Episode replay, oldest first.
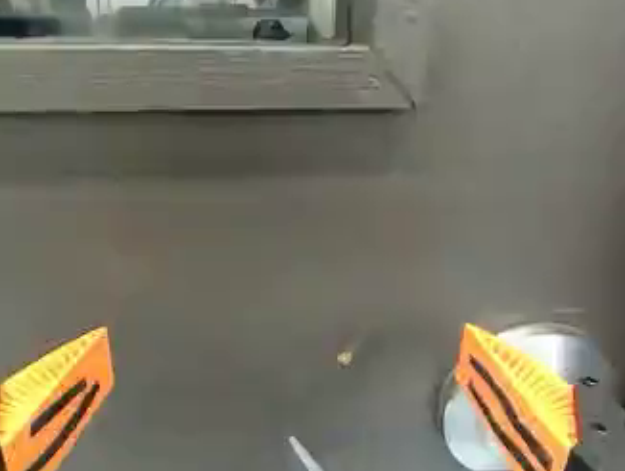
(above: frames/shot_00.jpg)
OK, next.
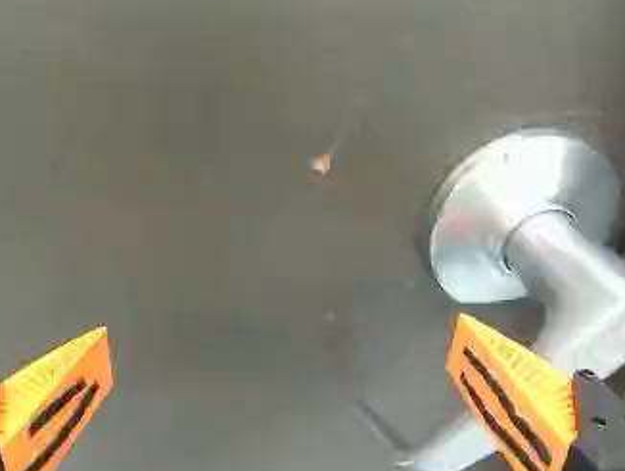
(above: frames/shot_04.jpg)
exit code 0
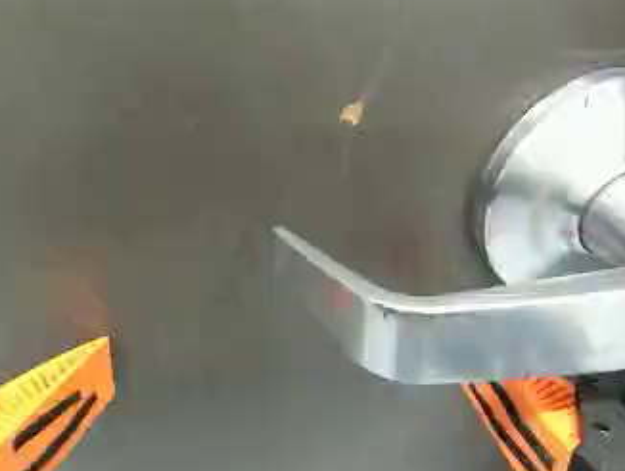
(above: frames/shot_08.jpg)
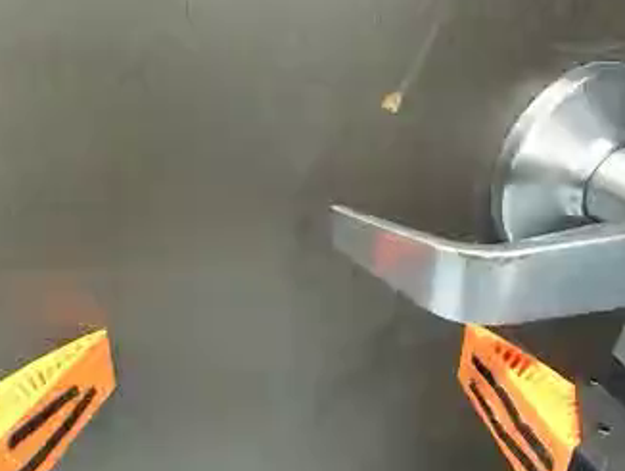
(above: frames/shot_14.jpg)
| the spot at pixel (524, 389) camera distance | 14.3 cm |
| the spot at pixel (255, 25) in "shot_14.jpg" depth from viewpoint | 18.9 cm |
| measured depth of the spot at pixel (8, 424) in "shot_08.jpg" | 11.9 cm |
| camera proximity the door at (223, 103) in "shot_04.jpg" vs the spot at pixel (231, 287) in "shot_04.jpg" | the door at (223, 103) in "shot_04.jpg" |
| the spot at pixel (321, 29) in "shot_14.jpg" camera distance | 19.6 cm |
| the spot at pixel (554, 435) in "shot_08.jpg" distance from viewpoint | 12.6 cm |
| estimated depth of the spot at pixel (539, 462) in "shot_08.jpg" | 13.5 cm |
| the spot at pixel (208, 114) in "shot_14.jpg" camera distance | 19.6 cm |
